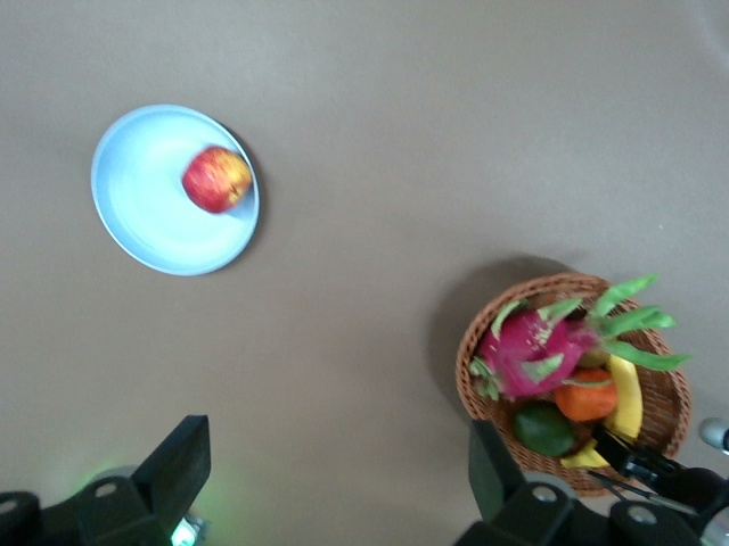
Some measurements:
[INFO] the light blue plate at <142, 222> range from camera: 55 cm
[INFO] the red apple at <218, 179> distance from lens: 47 cm
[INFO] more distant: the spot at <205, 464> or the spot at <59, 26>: the spot at <59, 26>
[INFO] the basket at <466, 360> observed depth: 52 cm
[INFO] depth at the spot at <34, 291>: 59 cm
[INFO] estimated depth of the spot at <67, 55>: 50 cm
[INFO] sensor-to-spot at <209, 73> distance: 51 cm
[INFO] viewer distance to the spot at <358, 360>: 61 cm
